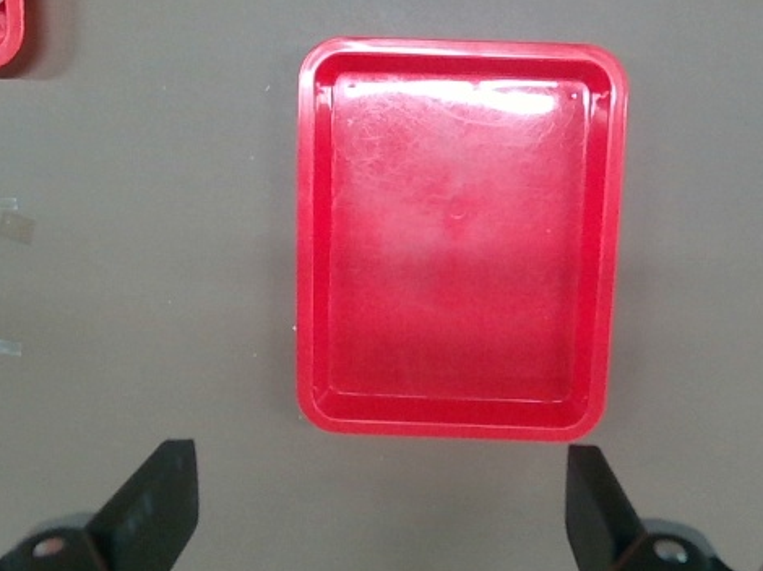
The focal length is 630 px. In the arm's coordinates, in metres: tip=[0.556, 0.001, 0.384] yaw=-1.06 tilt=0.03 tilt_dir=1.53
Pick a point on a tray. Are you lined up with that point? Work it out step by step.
Tray: at (463, 161)
Going straight down, the gripper lands at: (425, 254)
Error right in the image ≈ 0.033 m
Error up in the image ≈ 0.080 m
Image right, in the arm's axes = (cos(yaw), sin(yaw)) = (cos(-1.06), sin(-1.06)) = (0.489, -0.872)
Image up, in the arm's axes = (-sin(yaw), cos(yaw)) = (0.872, 0.489)
Move = error right * image right + error up * image up = 0.033 * (0.489, -0.872) + 0.080 * (0.872, 0.489) = (0.086, 0.010) m
Target = tip + move = (0.556, 0.001) + (0.086, 0.010) = (0.642, 0.011) m
Distance to move = sqrt(0.086^2 + 0.010^2) = 0.087 m
Lined up (within 0.02 m)? 0.087 >= 0.02, so no
